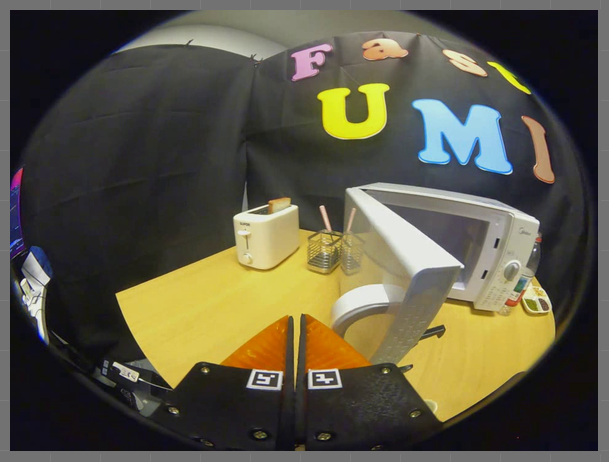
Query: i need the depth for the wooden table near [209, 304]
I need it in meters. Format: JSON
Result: {"answer_m": 0.380}
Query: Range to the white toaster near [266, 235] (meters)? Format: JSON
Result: {"answer_m": 0.491}
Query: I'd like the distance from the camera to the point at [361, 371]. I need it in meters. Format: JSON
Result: {"answer_m": 0.062}
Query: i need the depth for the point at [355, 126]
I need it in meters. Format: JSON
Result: {"answer_m": 0.663}
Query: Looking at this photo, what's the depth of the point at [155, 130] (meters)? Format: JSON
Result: {"answer_m": 0.552}
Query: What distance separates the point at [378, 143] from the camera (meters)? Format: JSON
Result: {"answer_m": 0.639}
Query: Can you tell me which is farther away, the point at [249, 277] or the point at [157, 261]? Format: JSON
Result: {"answer": "point at [157, 261]"}
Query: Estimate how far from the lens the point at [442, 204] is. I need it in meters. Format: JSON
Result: {"answer_m": 0.288}
